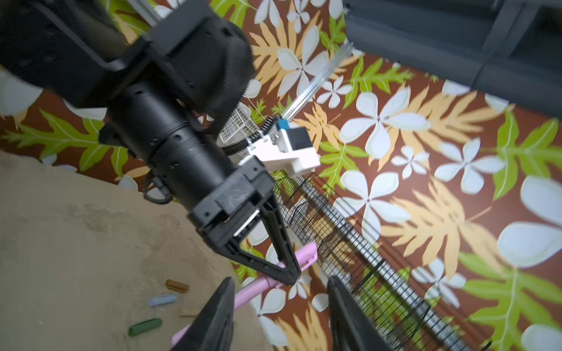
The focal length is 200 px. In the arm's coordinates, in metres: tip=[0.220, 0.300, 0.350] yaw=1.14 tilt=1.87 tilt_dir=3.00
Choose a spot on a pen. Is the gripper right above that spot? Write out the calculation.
Pen: pixel (262, 288)
Spot straight below the gripper: below the image
Offset right in the image ≈ 0.022 m
Offset up in the image ≈ 0.075 m
Image right, in the arm's axes = (cos(yaw), sin(yaw)) = (cos(1.14), sin(1.14)) = (0.418, 0.909)
Image up, in the arm's axes = (-sin(yaw), cos(yaw)) = (-0.909, 0.418)
Move = offset right × image right + offset up × image up = 0.022 × (0.418, 0.909) + 0.075 × (-0.909, 0.418) = (-0.059, 0.051) m
New position = tip + move = (0.220, 0.300) + (-0.059, 0.051) = (0.161, 0.351) m
Distance to move = √((-0.059)² + 0.051²) = 0.078 m
Lined up (within 0.02 m)? 0.078 ≥ 0.02, so no
